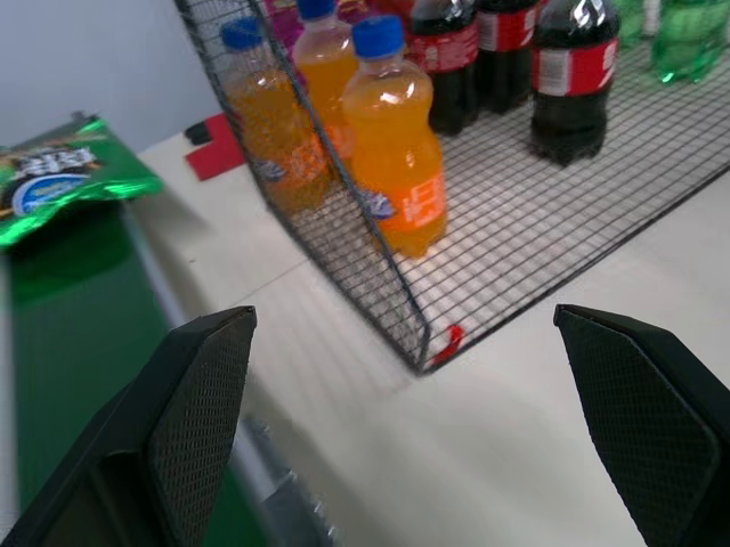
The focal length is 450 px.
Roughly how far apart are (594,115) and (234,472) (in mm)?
352

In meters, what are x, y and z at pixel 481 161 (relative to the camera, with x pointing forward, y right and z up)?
(0.411, 0.107, 0.108)

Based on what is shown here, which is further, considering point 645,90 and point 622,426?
point 645,90

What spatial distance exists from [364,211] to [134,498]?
0.509 ft

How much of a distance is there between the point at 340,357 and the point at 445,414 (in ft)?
0.256

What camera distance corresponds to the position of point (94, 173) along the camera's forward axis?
384 mm

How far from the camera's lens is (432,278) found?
0.321 m

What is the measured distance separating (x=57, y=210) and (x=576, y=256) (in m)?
0.393

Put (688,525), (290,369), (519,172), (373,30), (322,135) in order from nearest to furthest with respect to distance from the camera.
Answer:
(688,525) → (322,135) → (373,30) → (290,369) → (519,172)

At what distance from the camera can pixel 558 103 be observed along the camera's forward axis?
341 millimetres

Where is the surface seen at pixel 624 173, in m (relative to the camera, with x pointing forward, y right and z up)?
(0.357, 0.209, 0.085)

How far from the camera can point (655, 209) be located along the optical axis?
1.048 feet

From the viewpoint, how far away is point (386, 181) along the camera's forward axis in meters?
0.292

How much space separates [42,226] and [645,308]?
442 mm

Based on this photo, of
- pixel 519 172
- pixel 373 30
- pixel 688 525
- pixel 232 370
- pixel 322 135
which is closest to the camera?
pixel 688 525

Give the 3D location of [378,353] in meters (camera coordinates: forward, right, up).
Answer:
(0.284, 0.008, -0.048)

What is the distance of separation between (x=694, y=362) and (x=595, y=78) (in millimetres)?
321

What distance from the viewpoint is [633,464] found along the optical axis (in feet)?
0.246

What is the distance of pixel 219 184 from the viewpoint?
49.8 cm

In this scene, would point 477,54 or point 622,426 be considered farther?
point 477,54

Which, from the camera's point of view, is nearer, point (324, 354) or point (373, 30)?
point (373, 30)

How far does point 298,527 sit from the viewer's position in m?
0.151

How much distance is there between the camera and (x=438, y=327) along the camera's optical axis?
0.288 meters
